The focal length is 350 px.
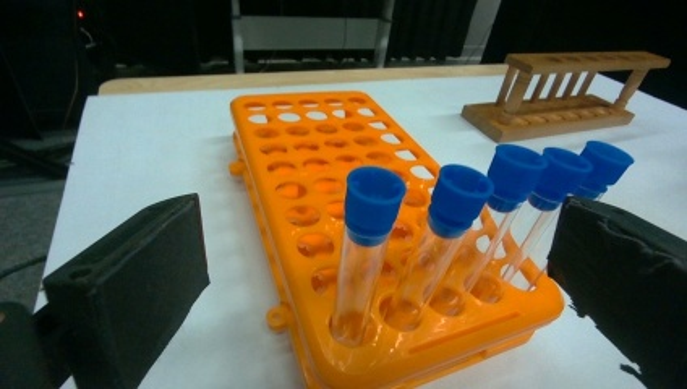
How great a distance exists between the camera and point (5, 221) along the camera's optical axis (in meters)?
1.019

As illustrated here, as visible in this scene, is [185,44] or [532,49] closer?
[532,49]

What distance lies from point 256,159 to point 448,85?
381 mm

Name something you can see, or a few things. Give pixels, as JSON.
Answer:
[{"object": "orange tube rack", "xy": [388, 243]}]

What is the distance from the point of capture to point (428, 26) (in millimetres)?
2463

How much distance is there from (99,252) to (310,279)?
0.101 m

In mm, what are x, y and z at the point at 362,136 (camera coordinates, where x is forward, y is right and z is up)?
(263, 14, 43)

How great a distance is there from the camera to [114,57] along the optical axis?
1734 millimetres

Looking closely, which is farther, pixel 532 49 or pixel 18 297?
pixel 532 49

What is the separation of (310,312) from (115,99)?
346 millimetres

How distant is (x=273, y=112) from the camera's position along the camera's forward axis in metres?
0.276

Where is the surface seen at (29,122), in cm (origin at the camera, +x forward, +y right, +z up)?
(111.9, -100.5, 23.4)

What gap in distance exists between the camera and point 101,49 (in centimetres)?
150.3

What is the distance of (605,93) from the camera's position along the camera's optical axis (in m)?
0.563

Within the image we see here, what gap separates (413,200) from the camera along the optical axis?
0.215 meters

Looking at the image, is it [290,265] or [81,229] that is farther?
[81,229]

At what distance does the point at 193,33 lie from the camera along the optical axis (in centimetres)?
147.7

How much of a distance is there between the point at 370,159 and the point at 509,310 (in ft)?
0.412
